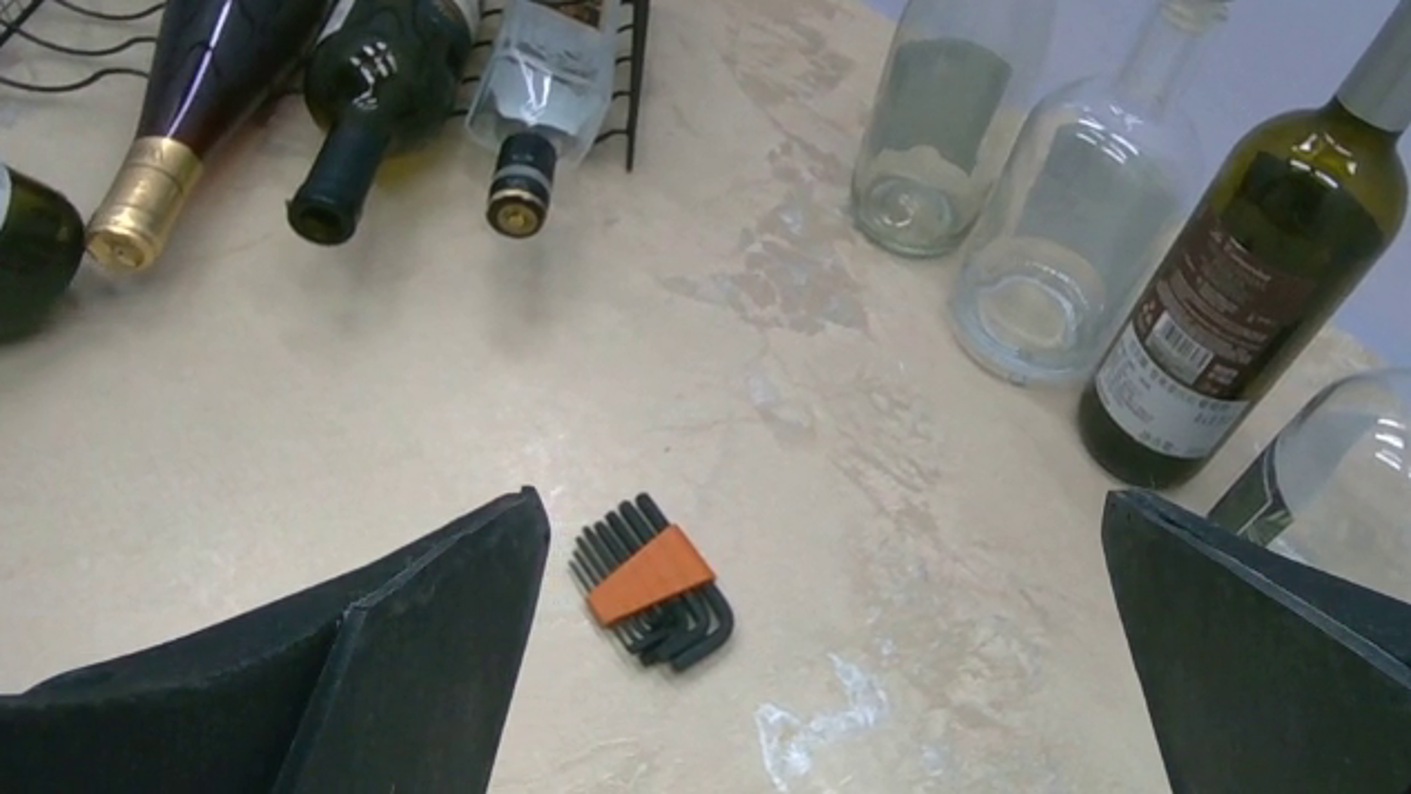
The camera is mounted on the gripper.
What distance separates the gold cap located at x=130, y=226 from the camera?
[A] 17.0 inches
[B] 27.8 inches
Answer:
A
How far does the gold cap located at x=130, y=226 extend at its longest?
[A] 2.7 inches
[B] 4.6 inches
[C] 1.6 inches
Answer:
A
